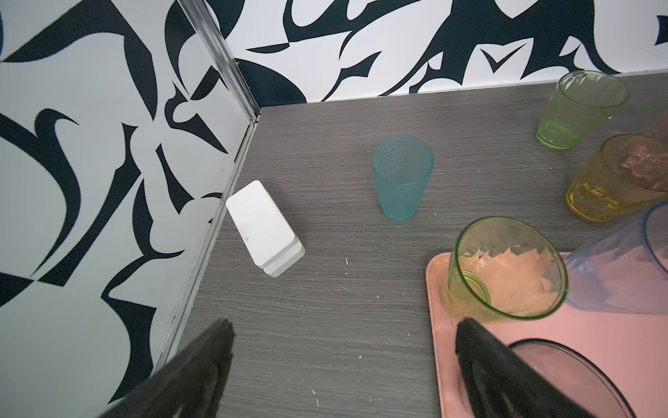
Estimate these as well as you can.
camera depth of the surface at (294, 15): 47.2 centimeters.
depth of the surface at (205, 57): 50.2 centimeters.
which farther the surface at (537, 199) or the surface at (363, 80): The surface at (363, 80).
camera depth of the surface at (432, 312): 30.8 centimeters.
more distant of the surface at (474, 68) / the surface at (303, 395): The surface at (474, 68).
